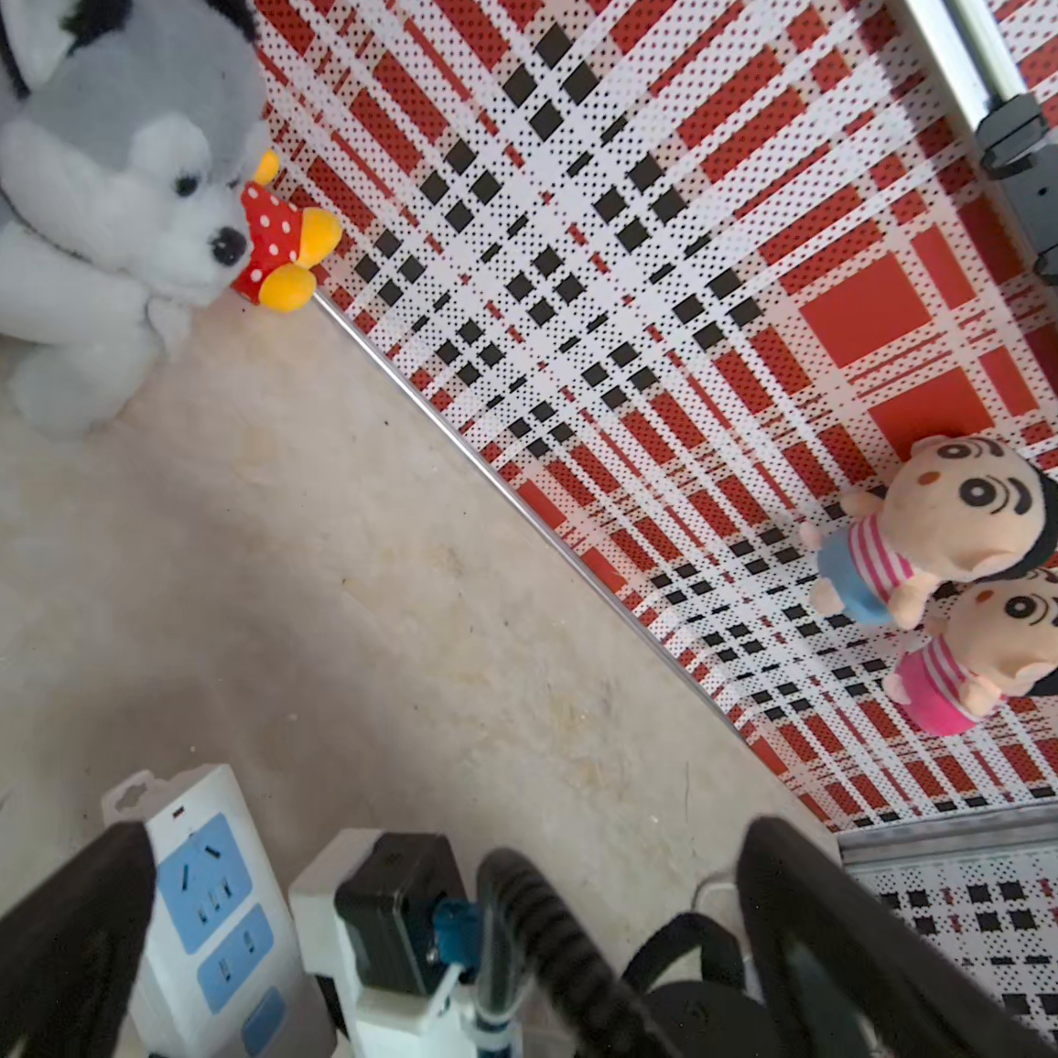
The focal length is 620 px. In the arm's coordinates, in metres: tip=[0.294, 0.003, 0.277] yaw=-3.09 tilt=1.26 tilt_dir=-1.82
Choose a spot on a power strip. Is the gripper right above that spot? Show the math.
Power strip: at (224, 998)
Going straight down, the gripper lands at: (0, 966)
Offset right in the picture ≈ 0.062 m
Offset up in the picture ≈ -0.011 m
Picture right, in the arm's axes = (cos(yaw), sin(yaw)) = (cos(-3.09), sin(-3.09)) = (-0.999, -0.052)
Picture up, in the arm's axes = (-sin(yaw), cos(yaw)) = (0.052, -0.999)
Move = offset right × picture right + offset up × picture up = 0.062 × (-0.999, -0.052) + (-0.011) × (0.052, -0.999) = (-0.063, 0.008) m
New position = tip + move = (0.294, 0.003) + (-0.063, 0.008) = (0.231, 0.011) m
Distance to move = √((-0.063)² + 0.008²) = 0.064 m
Lined up (within 0.02 m)? 0.064 ≥ 0.02, so no
